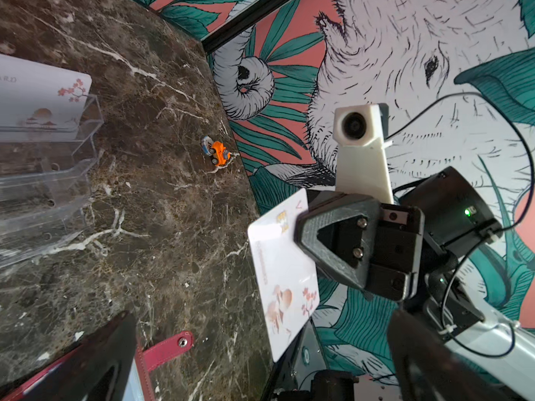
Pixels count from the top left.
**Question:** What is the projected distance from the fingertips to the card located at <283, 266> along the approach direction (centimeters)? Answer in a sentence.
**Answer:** The approach-axis offset between the TCP and the card located at <283, 266> is 5.2 centimeters.

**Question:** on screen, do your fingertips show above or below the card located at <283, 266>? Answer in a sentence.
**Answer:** In the image, the fingertips are below the card located at <283, 266>.

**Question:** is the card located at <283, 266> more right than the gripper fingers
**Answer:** yes

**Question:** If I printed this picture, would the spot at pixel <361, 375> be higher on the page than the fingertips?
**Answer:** No.

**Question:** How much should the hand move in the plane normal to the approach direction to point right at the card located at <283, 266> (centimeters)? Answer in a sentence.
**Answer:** To center the card located at <283, 266> on the tool axis, the gripper moves 1.4 centimeters right and 2.6 centimeters down.

